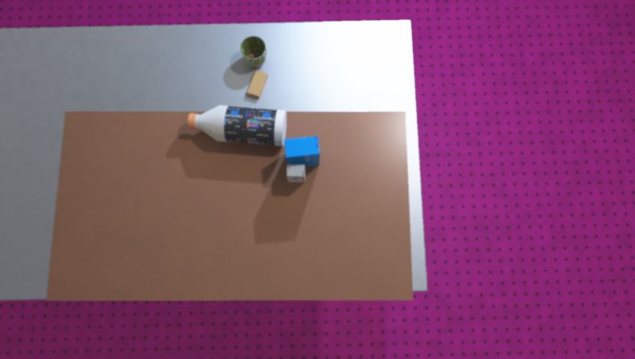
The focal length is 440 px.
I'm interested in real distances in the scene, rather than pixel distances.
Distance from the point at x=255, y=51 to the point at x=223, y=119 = 186 mm
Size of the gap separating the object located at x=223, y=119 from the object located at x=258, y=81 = 38 mm
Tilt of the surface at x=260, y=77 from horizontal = 0 deg
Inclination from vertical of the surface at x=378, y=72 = 90 deg
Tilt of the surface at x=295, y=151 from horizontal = 0 deg
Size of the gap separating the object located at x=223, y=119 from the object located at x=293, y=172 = 44 mm
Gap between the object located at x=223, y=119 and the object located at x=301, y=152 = 8 mm
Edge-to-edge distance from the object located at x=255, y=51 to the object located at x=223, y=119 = 96 mm
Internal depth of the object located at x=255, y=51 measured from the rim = 46 mm
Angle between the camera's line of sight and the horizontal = 80 deg
